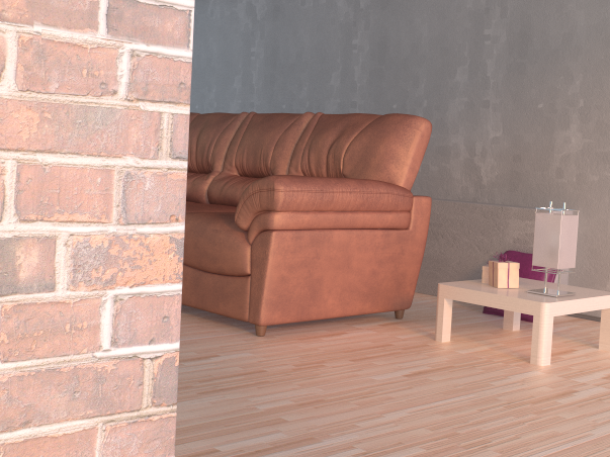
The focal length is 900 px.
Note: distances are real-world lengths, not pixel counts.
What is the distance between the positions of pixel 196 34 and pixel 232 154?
2.40 m

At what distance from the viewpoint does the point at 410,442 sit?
235 cm

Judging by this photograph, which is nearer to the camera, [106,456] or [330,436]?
[106,456]

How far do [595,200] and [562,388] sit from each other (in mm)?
1652

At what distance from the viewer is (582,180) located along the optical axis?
4431 mm

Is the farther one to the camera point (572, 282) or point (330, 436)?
point (572, 282)

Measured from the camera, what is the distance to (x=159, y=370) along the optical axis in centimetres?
91

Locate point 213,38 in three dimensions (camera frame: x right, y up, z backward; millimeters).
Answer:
(-681, 1429, -6802)

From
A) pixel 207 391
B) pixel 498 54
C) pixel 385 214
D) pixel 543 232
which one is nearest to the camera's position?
pixel 207 391

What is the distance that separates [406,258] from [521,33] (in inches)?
59.0

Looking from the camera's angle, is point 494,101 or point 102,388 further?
point 494,101

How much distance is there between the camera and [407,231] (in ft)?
13.3

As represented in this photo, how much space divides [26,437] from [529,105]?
4182 mm

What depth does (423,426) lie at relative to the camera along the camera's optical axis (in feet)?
8.21

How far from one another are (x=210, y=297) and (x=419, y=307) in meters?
1.20

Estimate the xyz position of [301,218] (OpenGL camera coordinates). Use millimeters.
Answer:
(-11, 39, -3598)

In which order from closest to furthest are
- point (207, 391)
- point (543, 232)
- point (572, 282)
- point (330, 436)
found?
point (330, 436)
point (207, 391)
point (543, 232)
point (572, 282)

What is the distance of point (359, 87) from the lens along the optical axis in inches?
222

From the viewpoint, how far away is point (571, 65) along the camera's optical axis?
4.47 metres

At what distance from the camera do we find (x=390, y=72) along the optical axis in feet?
17.8

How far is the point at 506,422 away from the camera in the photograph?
2569 millimetres

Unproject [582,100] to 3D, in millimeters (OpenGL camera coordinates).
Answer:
(1396, 645, -4424)

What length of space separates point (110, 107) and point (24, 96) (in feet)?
0.27
